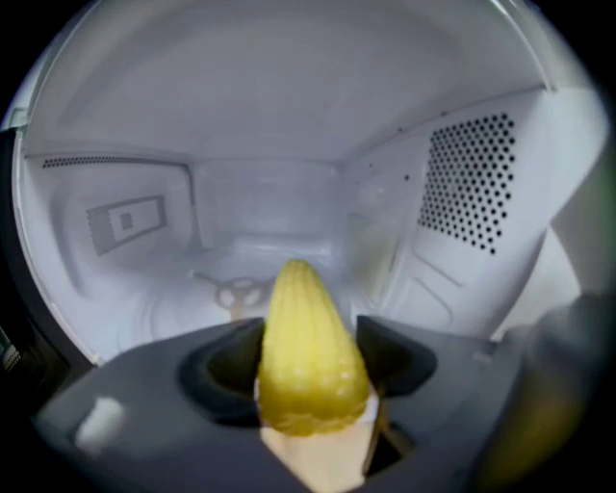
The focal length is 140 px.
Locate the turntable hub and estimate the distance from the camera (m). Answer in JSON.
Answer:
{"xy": [235, 294], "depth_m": 0.167}

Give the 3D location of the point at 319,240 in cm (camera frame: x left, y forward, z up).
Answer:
(-1.9, 28.5, 1.3)

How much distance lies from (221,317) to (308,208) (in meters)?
0.218

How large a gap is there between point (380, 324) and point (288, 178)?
0.812 feet

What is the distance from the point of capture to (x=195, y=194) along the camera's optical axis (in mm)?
223

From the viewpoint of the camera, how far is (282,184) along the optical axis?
24.4 centimetres

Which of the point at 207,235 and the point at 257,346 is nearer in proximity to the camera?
the point at 257,346

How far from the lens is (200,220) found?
242mm

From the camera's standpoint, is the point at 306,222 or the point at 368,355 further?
the point at 306,222

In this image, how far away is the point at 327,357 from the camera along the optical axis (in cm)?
6.4

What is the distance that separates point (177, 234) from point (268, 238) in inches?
6.72

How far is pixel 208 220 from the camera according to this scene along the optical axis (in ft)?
0.808

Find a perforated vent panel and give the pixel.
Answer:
[472, 178]

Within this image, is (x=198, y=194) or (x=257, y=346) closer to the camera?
(x=257, y=346)

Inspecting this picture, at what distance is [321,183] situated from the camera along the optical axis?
0.247 metres

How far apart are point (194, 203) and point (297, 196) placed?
19.8 cm

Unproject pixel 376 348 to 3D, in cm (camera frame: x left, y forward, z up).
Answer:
(-3.5, 6.3, -5.3)

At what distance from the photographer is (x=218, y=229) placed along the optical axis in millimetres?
257

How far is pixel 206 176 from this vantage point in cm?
21.7
